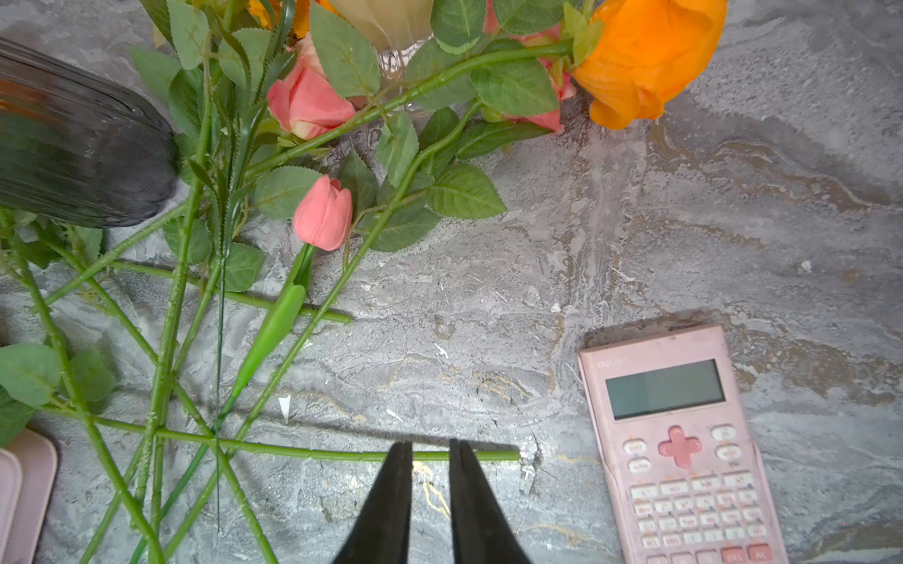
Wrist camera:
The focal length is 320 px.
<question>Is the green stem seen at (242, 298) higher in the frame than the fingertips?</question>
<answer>Yes</answer>
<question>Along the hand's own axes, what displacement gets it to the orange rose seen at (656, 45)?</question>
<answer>Right 10.4 centimetres; up 11.3 centimetres; forward 11.8 centimetres</answer>
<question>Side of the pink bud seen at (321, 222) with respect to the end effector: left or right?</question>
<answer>Left</answer>
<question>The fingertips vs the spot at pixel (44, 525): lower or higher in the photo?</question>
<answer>Higher</answer>
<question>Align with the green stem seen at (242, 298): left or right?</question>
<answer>Left</answer>
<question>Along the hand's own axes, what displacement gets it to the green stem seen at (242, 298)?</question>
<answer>Left 14.8 centimetres; down 3.3 centimetres; forward 14.6 centimetres</answer>
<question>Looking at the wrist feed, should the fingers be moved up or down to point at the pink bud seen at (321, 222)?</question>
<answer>Up</answer>
